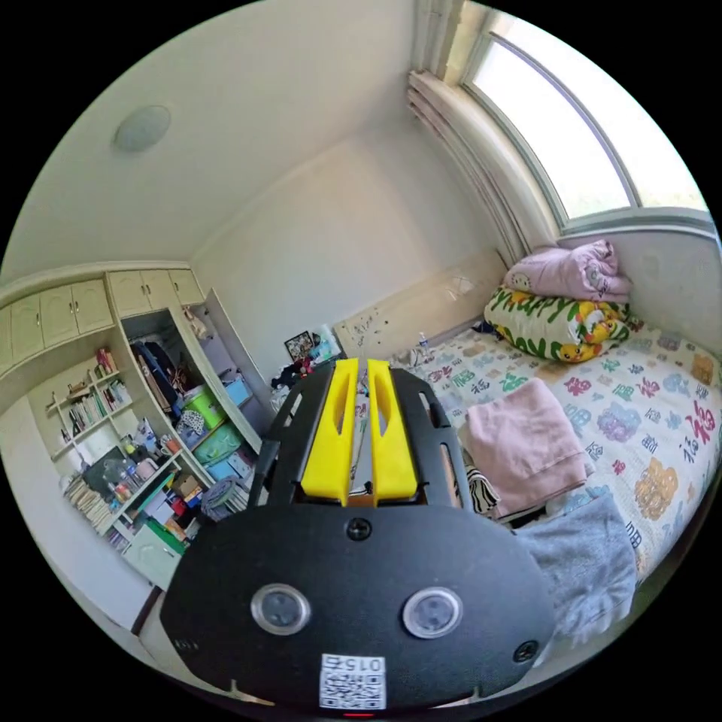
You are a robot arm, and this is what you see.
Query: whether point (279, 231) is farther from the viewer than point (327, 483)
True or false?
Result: true
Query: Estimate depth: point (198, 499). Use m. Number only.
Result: 1.70
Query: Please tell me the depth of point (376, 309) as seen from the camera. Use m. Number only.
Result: 2.71
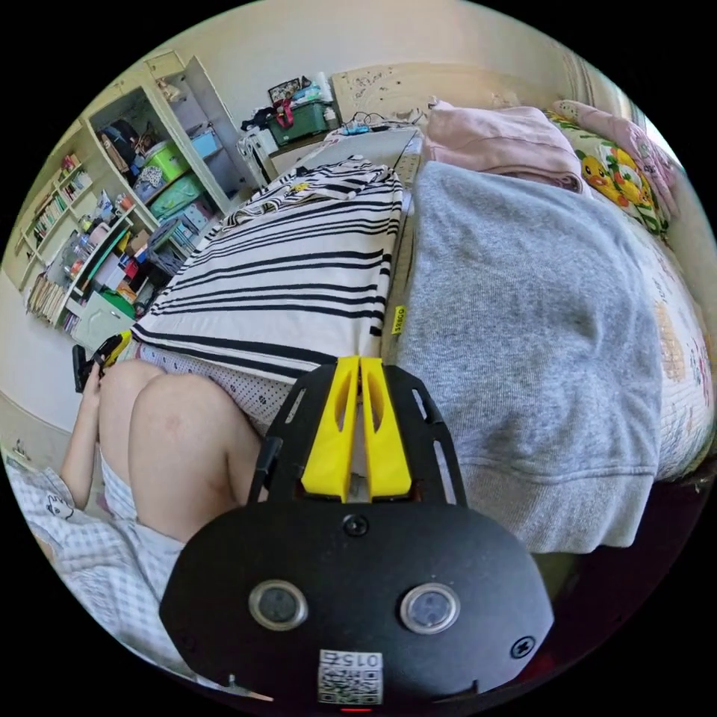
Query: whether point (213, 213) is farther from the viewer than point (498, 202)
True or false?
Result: true
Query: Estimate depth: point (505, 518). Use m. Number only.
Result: 0.13
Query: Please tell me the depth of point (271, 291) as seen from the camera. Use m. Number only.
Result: 0.34
